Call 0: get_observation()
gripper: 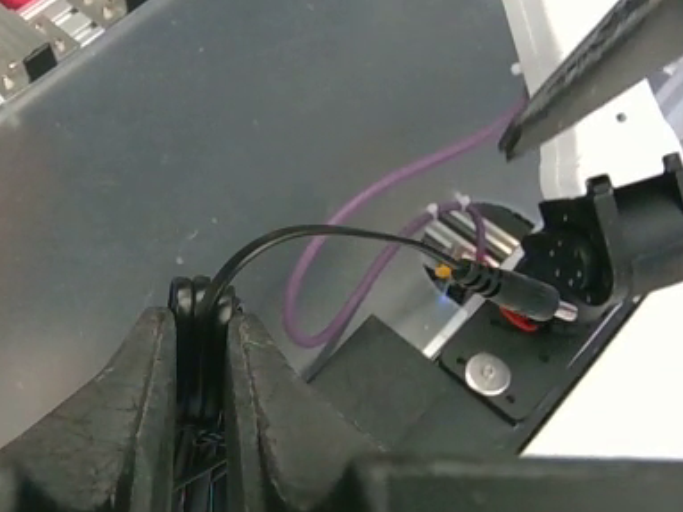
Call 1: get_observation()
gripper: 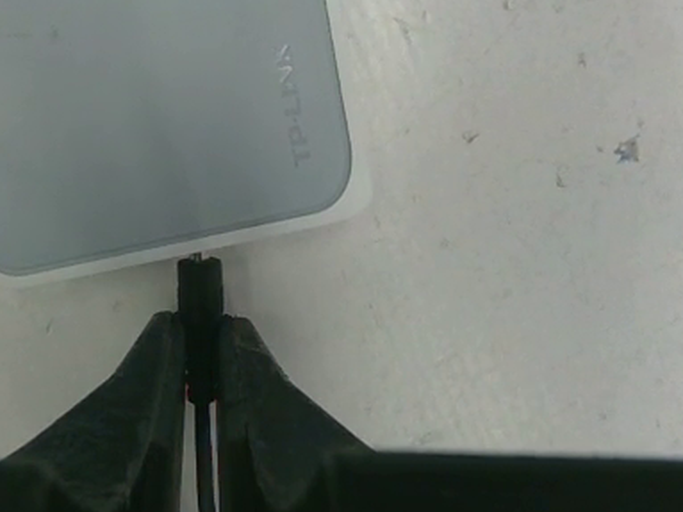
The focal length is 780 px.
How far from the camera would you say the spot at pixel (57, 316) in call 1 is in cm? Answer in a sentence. In camera coordinates, the spot at pixel (57, 316) in call 1 has a depth of 14.7 centimeters.
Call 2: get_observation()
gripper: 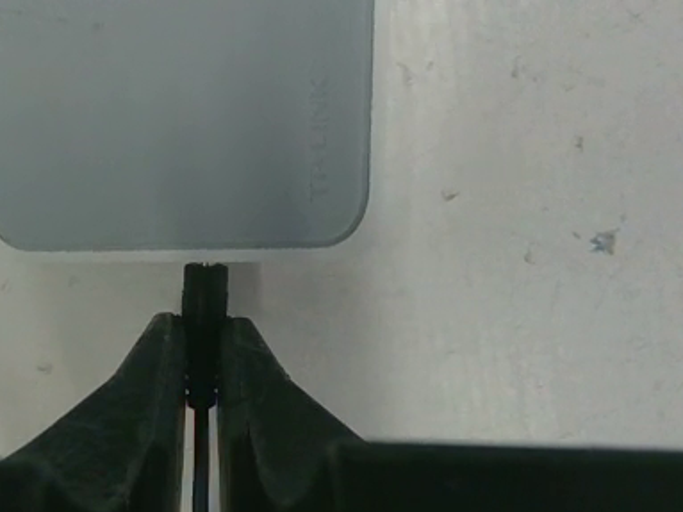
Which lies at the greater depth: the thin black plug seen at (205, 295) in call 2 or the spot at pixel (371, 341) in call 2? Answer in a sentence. Comparing how far the thin black plug seen at (205, 295) in call 2 and the spot at pixel (371, 341) in call 2 are from the camera, the farther is the spot at pixel (371, 341) in call 2.
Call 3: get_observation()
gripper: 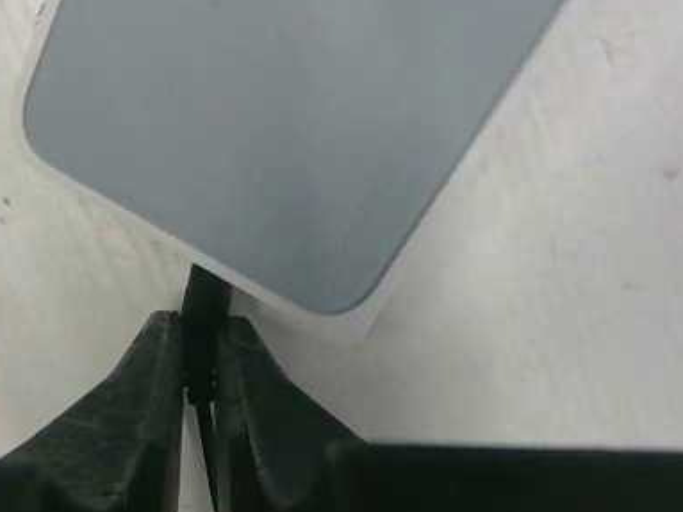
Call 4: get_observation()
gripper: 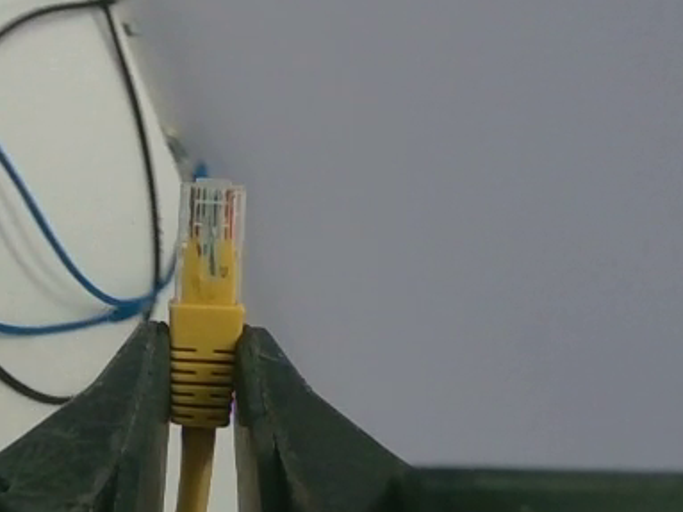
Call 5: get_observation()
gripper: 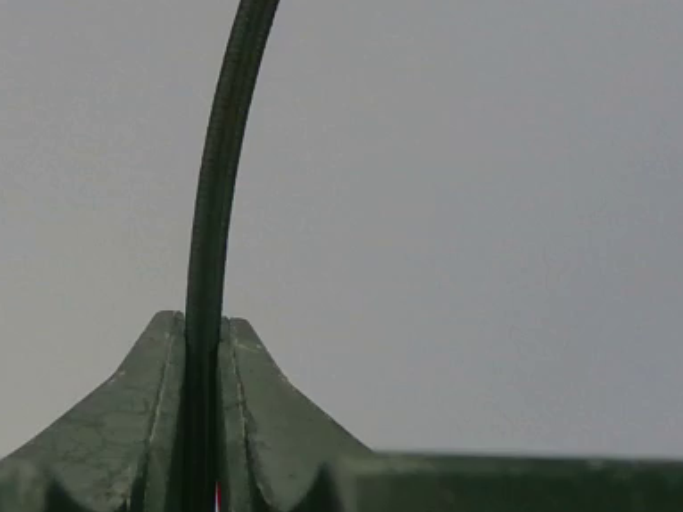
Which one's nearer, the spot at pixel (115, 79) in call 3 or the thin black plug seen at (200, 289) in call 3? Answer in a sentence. The nearer to the camera, of the spot at pixel (115, 79) in call 3 and the thin black plug seen at (200, 289) in call 3, is the spot at pixel (115, 79) in call 3.
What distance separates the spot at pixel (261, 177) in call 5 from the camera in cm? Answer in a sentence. The depth at the spot at pixel (261, 177) in call 5 is 53.0 centimeters.
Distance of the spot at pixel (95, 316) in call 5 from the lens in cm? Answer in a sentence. The distance between the lens and the spot at pixel (95, 316) in call 5 is 58.2 centimeters.
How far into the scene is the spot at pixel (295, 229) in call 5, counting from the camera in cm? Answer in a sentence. The range from the camera to the spot at pixel (295, 229) in call 5 is 54.7 centimeters.
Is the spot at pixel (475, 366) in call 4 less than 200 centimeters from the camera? Yes
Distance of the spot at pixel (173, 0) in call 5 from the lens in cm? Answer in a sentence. The z-distance from the camera to the spot at pixel (173, 0) in call 5 is 48.2 centimeters.
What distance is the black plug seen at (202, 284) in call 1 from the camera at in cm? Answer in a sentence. Seen from the camera, the black plug seen at (202, 284) in call 1 lies at a depth of 13.7 centimeters.
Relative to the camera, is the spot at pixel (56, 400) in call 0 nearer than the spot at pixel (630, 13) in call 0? No
